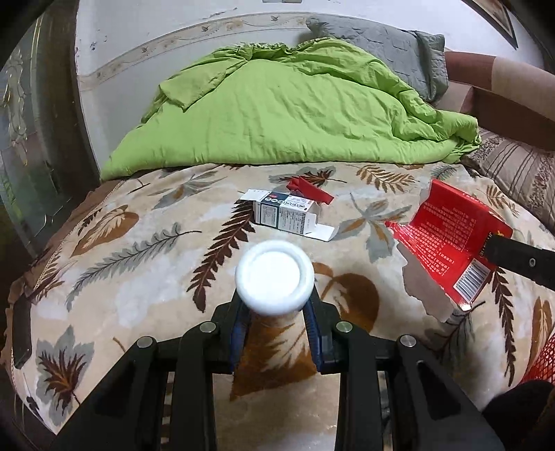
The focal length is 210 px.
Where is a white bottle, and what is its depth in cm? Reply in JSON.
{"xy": [274, 278], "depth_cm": 7.7}
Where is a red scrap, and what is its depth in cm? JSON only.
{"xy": [309, 191], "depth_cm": 29.1}
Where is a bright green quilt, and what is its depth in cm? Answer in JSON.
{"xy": [278, 115], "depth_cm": 52.0}
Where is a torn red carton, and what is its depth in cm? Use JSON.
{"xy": [447, 250], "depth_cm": 11.3}
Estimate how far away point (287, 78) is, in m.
0.556
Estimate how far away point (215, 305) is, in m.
0.194
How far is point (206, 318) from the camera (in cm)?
18.1
